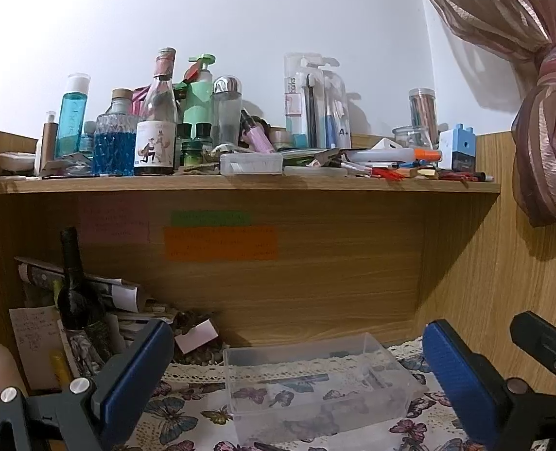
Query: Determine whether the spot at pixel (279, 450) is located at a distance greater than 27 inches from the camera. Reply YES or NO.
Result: NO
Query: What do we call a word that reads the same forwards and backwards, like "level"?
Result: A word that reads the same in both directions is called a palindrome.
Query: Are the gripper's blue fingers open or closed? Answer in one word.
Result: Open
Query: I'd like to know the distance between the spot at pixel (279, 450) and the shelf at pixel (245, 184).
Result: distance from the spot at pixel (279, 450) to the shelf at pixel (245, 184) is roughly 13.1 inches
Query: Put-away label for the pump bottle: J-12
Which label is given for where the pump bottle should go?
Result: J-12
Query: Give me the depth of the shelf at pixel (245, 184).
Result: The distance between the camera and the shelf at pixel (245, 184) comes out to 12.1 inches.
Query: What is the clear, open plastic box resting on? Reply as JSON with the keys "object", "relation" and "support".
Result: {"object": "clear plastic box", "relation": "on", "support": "butterfly-patterned cloth"}
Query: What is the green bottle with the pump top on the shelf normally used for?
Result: Dispensing liquid by pumping
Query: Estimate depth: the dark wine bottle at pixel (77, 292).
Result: Seen from the camera, the dark wine bottle at pixel (77, 292) lies at a depth of 12.9 inches.
